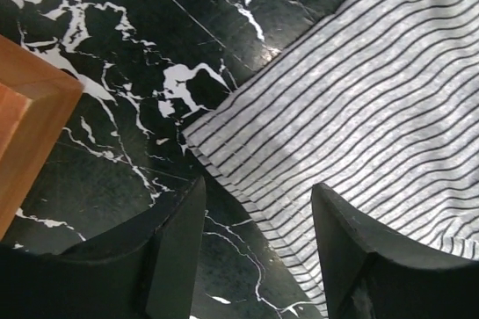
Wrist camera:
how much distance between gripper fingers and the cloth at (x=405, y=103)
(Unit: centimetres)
Around 8.1 cm.
